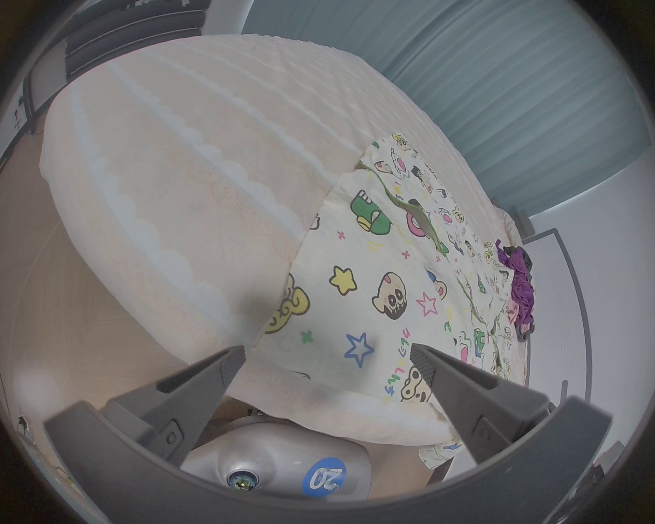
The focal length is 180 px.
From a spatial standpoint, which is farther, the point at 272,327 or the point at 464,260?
the point at 464,260

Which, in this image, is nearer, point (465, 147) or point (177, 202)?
point (177, 202)

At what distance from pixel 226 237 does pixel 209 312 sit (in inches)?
1.86

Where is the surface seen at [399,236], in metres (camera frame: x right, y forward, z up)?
(0.075, 0.174, 0.026)

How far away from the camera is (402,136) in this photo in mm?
333

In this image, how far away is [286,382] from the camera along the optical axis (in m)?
0.100

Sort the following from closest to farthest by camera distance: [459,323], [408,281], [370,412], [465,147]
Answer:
[370,412] → [408,281] → [459,323] → [465,147]

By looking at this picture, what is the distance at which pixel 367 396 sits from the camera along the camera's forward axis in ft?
0.383

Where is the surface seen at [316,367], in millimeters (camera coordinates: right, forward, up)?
(-7, 106, -69)

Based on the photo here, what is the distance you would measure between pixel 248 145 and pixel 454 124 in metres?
1.626

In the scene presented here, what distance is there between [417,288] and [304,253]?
0.120 meters

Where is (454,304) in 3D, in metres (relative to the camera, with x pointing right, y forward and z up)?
(0.168, 0.198, -0.056)

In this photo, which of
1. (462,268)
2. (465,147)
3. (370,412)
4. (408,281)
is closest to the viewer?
(370,412)

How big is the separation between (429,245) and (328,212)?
0.134 m

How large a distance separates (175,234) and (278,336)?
0.293 ft

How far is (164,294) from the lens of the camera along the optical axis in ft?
0.258

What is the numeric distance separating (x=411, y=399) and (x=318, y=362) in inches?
4.29

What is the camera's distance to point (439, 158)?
0.472m

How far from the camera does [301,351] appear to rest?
105 mm

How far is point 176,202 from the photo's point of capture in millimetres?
91

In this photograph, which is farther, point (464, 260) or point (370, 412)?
point (464, 260)

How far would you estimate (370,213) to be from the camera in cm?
16.3

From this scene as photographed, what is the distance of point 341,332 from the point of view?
4.68 inches
